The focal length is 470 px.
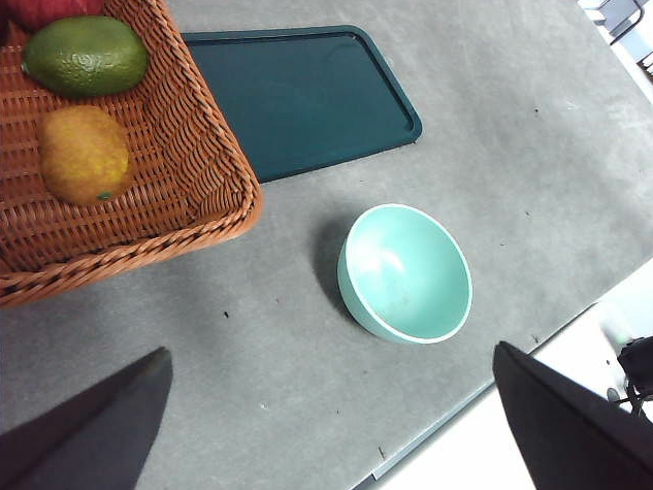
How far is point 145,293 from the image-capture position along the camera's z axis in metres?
0.34

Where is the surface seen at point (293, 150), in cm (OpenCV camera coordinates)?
(-3.1, -9.0, 44.4)

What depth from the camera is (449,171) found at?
21.09 inches

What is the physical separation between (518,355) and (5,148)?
0.35 metres

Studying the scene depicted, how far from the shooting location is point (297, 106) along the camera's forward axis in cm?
47.0

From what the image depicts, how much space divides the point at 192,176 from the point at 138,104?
0.08 metres

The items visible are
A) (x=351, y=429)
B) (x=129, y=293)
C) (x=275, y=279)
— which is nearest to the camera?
(x=129, y=293)

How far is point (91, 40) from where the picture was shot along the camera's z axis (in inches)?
13.04

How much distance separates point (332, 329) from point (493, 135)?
0.37 m

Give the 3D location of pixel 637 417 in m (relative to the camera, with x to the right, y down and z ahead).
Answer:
(0.054, 0.030, 0.081)

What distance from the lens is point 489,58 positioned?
0.68m

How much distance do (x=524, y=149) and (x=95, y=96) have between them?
511 millimetres

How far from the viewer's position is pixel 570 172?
2.113 ft

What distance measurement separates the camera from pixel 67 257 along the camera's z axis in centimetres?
31.5

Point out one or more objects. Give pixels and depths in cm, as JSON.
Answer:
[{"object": "yellow-brown fruit", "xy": [84, 155], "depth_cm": 29.9}, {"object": "basket", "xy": [172, 219], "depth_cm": 35.9}]

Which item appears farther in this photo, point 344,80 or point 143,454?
point 344,80

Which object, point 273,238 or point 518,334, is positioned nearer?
point 273,238

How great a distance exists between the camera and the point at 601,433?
0.257 ft
